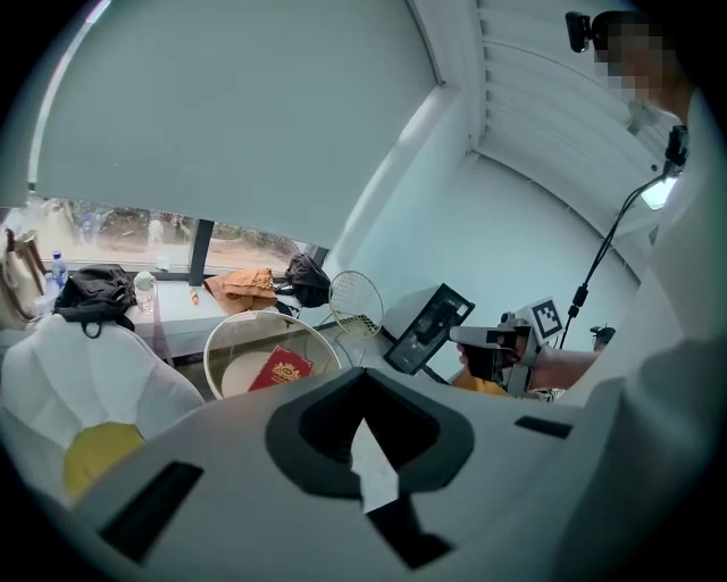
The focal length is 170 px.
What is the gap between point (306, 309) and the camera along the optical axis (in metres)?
1.25

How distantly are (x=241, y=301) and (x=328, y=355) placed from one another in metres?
0.56

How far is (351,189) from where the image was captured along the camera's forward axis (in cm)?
111.9

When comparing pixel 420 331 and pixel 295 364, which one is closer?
pixel 295 364

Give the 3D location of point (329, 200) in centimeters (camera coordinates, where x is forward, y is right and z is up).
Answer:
(104.9, -21.7, 57.2)

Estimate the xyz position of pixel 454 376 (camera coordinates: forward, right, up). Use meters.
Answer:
(1.834, 1.143, -1.115)

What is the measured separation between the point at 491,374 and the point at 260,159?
41.58 inches

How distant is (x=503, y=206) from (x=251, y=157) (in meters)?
2.37

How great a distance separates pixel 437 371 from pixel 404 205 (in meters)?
1.96

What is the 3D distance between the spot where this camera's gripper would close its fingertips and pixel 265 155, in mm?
924

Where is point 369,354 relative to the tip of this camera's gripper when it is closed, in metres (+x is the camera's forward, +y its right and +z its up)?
(1.693, 0.067, -0.682)

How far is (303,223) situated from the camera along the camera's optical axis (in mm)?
1014

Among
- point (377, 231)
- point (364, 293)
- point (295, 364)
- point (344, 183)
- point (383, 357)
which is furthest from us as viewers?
point (383, 357)

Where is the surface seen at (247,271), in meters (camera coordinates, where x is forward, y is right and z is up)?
(0.922, -0.703, 0.098)

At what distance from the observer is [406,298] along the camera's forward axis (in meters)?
2.11

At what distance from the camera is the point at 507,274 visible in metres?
1.57

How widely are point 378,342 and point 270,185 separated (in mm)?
1930

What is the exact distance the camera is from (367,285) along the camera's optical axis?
1.55 meters

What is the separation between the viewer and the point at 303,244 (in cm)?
149.8

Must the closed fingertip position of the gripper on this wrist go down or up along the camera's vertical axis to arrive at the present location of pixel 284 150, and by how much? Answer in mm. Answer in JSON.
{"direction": "up", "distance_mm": 701}

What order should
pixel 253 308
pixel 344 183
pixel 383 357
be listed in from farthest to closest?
pixel 383 357 → pixel 344 183 → pixel 253 308

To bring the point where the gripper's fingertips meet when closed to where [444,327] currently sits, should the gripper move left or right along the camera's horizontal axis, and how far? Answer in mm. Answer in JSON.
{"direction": "right", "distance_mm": 801}

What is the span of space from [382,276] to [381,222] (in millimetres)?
839

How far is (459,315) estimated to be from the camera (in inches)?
59.45

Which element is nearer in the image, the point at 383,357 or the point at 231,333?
the point at 231,333

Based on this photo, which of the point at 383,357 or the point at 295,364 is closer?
the point at 295,364

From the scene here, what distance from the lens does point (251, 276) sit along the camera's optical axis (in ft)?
2.95
